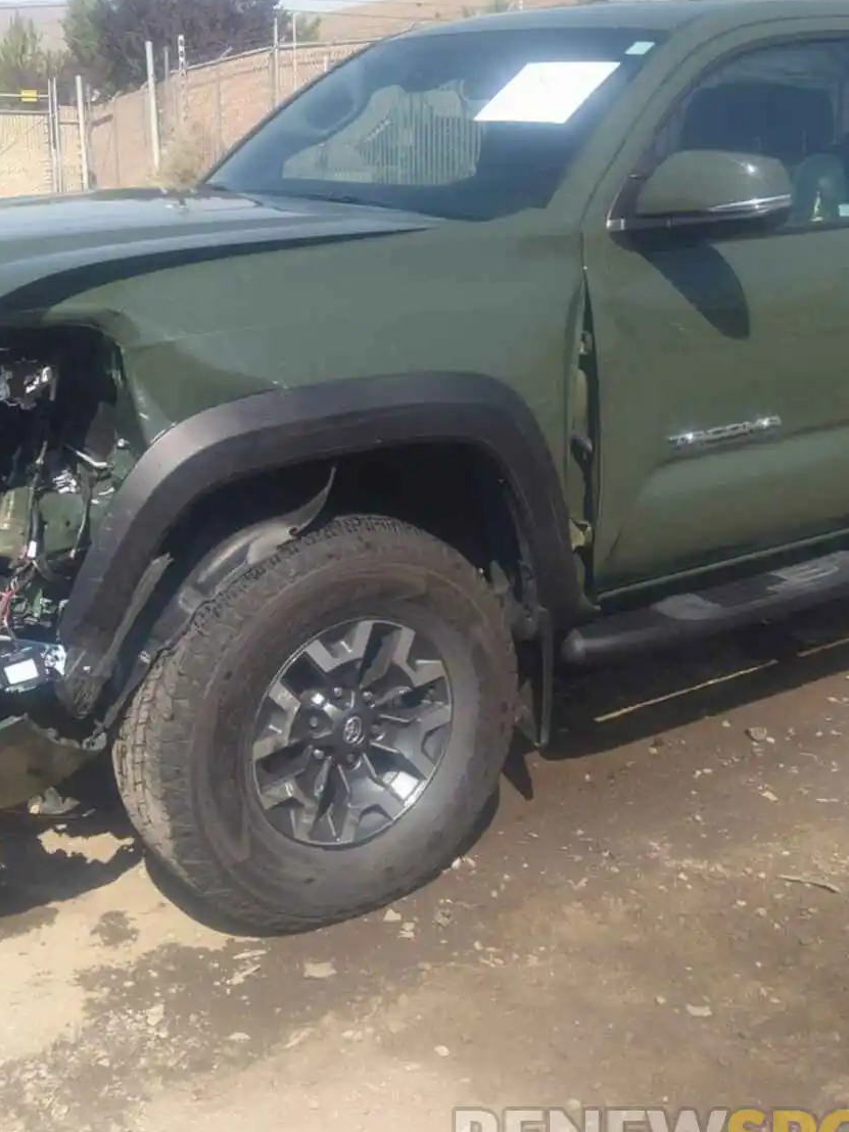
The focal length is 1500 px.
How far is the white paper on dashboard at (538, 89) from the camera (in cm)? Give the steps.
Edges: (475, 121), (619, 64)
Physical size ~ 38.9 cm
Size in pixels = sqrt((619 - 475)**2 + (121 - 64)**2) = 155 px
Distance from the camera = focal length * physical size / size in pixels = 1500 * 38.9 / 155 = 376.5 cm
